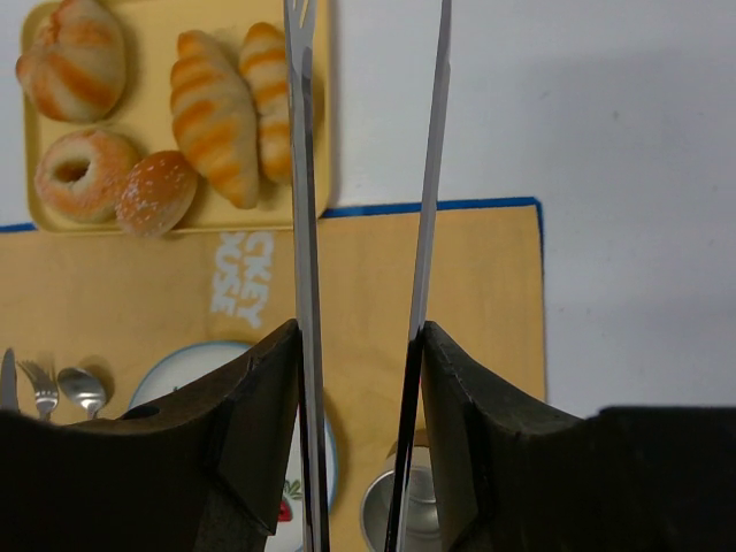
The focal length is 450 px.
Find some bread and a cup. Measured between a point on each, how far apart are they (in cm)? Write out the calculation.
Bread: at (213, 112), depth: about 33.3 cm
Cup: at (422, 523), depth: about 35.3 cm
Difference in the image plane: about 35.3 cm
Depth difference = 35.3 - 33.3 = 2.0 cm
Straight-line distance = sqrt(difference in the image plane^2 + depth difference^2) = sqrt(35.3^2 + 2.0^2) = 35.4 cm
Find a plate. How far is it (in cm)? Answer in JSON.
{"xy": [196, 361], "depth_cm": 40.4}
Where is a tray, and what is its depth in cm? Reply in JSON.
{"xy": [152, 23], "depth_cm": 40.9}
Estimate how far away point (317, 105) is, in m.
0.372
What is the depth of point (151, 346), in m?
0.423
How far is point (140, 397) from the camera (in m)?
0.410
